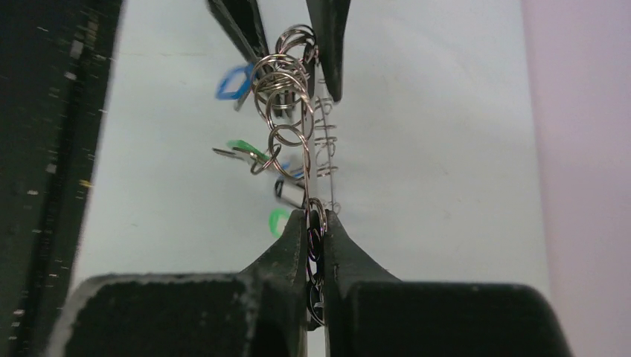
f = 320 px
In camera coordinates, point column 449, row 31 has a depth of 53 cm.
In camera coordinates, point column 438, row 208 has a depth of 45 cm.
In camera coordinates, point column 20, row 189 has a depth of 23 cm.
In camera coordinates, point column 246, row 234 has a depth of 31 cm.
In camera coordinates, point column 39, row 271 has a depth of 23 cm.
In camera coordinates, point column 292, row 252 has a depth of 9 cm.
